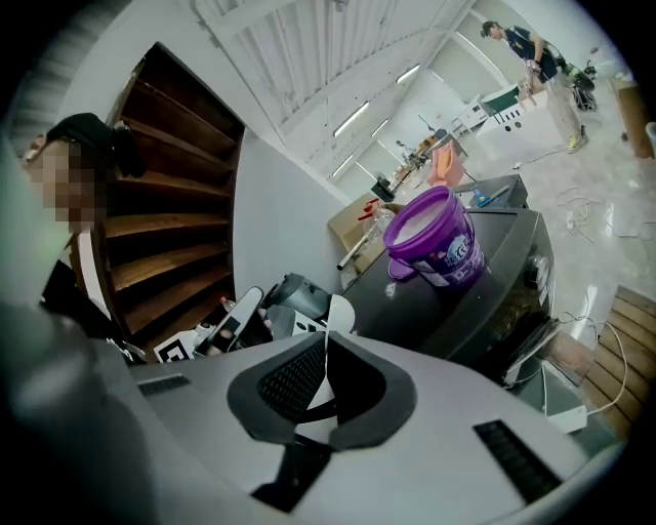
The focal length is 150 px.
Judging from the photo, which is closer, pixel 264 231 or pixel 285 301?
pixel 285 301

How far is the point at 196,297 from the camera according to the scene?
114.4cm

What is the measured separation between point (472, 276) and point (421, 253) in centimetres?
12.4

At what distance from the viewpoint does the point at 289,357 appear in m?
0.071

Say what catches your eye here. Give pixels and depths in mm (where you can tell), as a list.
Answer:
- white scoop (336,315)
- purple detergent tub (444,241): 203 mm

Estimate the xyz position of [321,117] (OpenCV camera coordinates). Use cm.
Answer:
(-13.3, -261.1, 231.0)

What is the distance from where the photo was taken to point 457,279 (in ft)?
0.765

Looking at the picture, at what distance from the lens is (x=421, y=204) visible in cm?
30.9

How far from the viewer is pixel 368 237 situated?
103.5 centimetres

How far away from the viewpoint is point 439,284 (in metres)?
0.263

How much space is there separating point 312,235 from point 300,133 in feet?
6.938

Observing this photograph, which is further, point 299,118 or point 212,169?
point 299,118

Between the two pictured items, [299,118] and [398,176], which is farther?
[398,176]

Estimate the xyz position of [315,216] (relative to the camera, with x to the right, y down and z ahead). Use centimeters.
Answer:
(-13.7, -41.6, 156.1)

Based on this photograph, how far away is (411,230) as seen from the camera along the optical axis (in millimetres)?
319

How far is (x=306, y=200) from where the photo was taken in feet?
5.004

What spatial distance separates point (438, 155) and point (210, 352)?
3.674m

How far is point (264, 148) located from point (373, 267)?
5.445 feet
